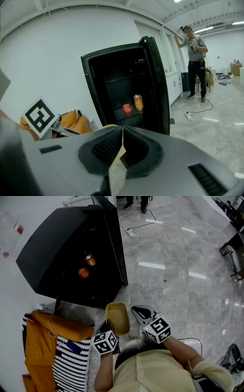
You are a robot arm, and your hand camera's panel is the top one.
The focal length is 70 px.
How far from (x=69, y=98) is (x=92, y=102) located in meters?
0.355

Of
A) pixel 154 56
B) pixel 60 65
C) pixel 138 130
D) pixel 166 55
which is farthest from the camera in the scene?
pixel 166 55

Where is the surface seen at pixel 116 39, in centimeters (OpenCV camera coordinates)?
(-12.1, -115.1, 107.8)

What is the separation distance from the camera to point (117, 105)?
0.686m

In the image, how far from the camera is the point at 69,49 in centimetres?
76.5

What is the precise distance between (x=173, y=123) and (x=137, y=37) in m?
2.007

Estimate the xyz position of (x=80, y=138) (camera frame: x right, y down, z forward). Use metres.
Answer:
(-0.045, 0.045, 0.065)

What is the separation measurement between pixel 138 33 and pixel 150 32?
111.1 centimetres

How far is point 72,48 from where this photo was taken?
0.785 metres

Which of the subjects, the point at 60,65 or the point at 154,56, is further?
the point at 60,65

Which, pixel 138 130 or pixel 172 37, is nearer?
pixel 138 130

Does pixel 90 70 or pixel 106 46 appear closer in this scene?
pixel 90 70

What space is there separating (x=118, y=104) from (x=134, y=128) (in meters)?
0.588

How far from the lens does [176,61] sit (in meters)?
2.654

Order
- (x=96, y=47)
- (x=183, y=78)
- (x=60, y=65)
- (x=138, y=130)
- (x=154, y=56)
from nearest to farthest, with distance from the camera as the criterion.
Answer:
(x=138, y=130) → (x=154, y=56) → (x=60, y=65) → (x=96, y=47) → (x=183, y=78)

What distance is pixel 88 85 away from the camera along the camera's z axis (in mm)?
332

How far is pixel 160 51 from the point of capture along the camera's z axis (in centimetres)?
205.7

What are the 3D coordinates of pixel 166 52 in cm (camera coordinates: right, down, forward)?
(187.4, -185.3, 223.3)

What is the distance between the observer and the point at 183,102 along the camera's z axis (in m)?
1.375

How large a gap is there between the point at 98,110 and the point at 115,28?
65.96 inches

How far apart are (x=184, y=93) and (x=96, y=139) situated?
2.664 m

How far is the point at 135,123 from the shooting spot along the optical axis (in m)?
0.755

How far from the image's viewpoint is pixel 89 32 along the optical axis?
0.847 metres
